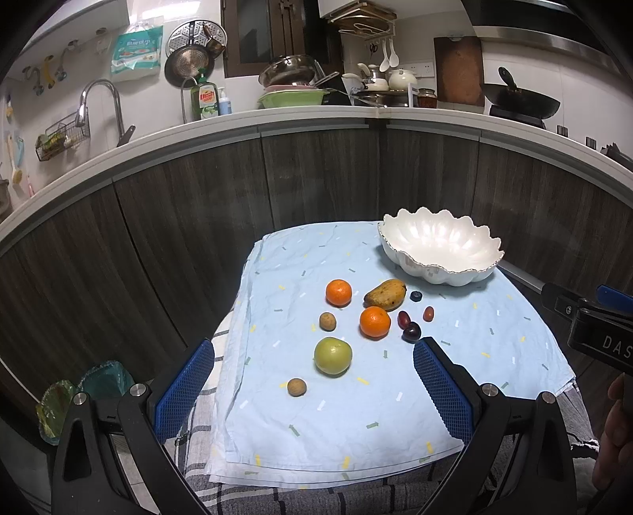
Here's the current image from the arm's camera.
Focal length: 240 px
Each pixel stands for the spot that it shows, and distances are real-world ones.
Measured point to point, the spot at 423,229 and the spot at 433,144 are 0.290 metres apart.
The distance from the camera to the spot at 181,409 is 0.069 metres.
The spot at 181,409 and the spot at 469,254 are 0.586 metres apart.
From the viewpoint of this photo, the spot at 469,254 is 0.479 metres away.
The spot at 147,155 is at a depth of 0.420 metres.
For the spot at 433,144 versus the spot at 288,312, closer to the camera is the spot at 288,312.
The spot at 233,227 is at a depth of 0.637 metres.
